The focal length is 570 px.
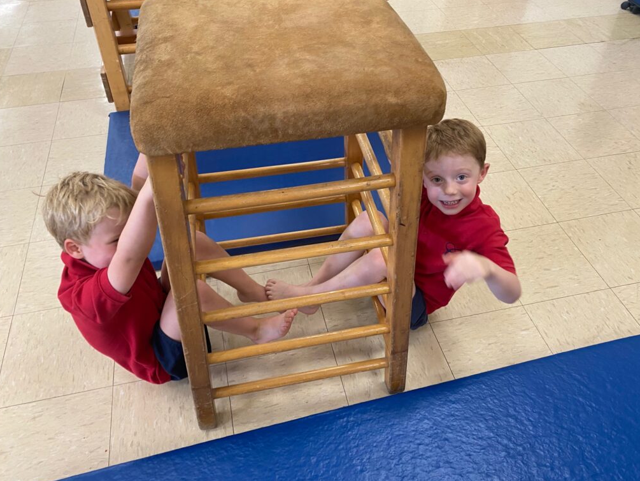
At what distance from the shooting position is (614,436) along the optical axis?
48.9 inches

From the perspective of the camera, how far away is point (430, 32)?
9.88 feet

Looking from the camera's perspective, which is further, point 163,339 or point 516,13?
point 516,13

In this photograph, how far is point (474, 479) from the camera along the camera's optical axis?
1.19 meters

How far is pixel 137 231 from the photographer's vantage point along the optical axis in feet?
3.33

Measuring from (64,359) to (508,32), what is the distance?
260 centimetres

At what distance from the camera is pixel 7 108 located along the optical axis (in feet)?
8.06

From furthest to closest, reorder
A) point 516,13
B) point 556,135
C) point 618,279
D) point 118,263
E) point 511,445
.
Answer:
point 516,13 > point 556,135 > point 618,279 > point 511,445 > point 118,263

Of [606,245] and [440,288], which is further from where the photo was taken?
[606,245]

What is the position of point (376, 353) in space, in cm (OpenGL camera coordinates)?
(15, -29, -147)

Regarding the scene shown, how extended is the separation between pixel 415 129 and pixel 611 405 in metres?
0.82

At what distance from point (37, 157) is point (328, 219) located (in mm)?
1188

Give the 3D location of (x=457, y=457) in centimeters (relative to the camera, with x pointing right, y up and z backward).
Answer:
(29, -46, -122)

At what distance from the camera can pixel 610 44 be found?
2.83 meters

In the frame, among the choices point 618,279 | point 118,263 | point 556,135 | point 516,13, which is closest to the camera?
point 118,263

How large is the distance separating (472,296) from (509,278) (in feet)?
1.53

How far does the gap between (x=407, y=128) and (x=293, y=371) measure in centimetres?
74

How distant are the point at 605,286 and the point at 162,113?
134 cm

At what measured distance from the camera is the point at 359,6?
111 cm

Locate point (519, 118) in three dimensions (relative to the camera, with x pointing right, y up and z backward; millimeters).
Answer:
(805, 493, -2318)

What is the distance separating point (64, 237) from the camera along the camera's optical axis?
110 cm

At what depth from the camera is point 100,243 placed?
1106 millimetres
